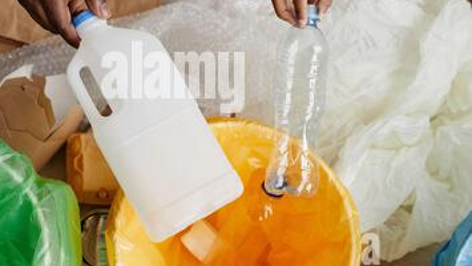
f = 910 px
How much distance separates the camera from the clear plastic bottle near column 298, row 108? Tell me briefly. 105.6 cm, roughly.
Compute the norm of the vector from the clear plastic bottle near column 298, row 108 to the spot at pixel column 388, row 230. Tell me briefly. approx 17.9 cm
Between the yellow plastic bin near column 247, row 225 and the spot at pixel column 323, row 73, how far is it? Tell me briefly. approx 20.6 cm
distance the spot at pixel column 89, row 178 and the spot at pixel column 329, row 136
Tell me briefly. Just about 28.4 cm.
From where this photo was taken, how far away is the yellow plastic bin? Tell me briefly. Maybe 99.3 cm.
